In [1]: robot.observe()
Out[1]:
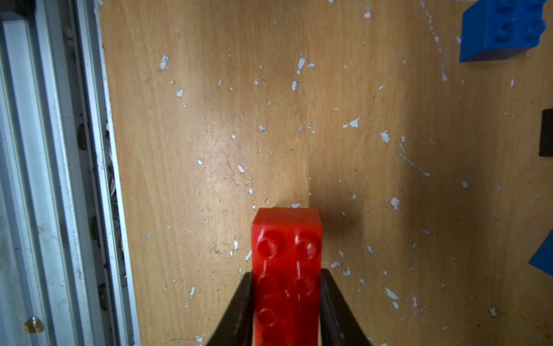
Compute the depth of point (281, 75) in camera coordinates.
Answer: about 149 mm
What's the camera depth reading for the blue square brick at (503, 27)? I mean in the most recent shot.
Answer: about 119 mm
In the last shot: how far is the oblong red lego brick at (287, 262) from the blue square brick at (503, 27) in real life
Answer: about 184 mm
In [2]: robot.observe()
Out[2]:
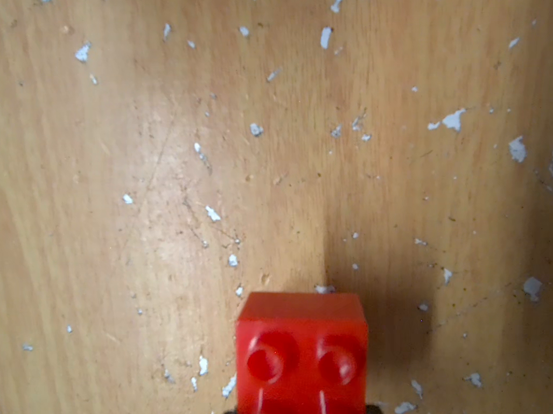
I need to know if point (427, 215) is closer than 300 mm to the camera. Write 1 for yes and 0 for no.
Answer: 1
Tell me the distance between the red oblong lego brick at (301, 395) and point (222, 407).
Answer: about 92 mm
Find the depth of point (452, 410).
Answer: about 142 mm
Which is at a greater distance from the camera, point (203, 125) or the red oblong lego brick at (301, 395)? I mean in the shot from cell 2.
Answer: point (203, 125)
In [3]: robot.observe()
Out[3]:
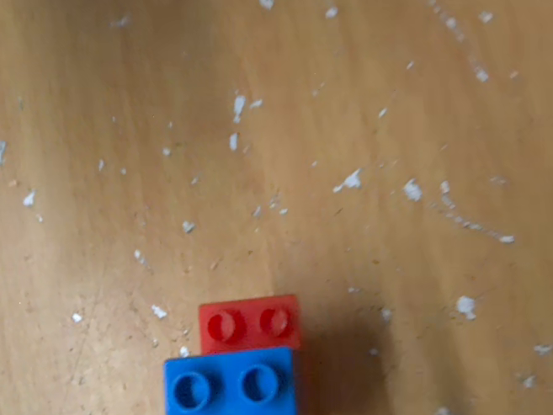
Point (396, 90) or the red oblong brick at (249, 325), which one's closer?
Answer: the red oblong brick at (249, 325)
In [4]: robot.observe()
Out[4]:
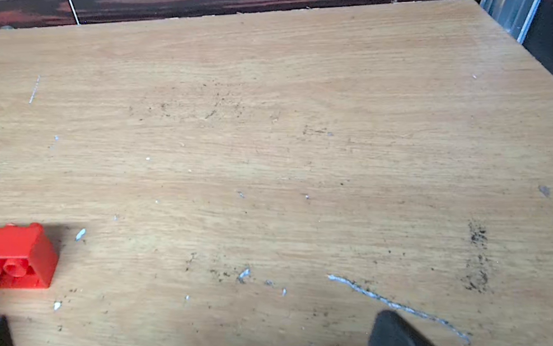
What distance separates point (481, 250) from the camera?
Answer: about 247 mm
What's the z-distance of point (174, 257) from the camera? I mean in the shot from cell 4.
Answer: about 226 mm
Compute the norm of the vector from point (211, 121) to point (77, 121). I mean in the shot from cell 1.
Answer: about 136 mm
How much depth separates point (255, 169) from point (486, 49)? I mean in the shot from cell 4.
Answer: about 118 mm
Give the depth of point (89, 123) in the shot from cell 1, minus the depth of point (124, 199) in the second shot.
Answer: 39 mm
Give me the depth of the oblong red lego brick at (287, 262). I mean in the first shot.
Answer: about 80 mm
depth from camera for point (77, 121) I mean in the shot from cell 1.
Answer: about 181 mm
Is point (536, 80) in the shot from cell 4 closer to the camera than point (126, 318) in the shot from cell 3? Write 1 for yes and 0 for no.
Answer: 0
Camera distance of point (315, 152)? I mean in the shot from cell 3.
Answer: about 244 mm
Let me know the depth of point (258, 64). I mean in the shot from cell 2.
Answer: about 136 mm
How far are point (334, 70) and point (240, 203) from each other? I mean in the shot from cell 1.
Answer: about 123 mm
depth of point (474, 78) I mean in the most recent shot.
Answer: about 361 mm
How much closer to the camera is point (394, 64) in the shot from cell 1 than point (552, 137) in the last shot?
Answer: 170 mm
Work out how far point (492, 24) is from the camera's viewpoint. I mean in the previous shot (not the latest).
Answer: about 249 mm
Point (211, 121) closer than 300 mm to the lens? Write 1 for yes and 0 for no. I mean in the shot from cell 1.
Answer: 1
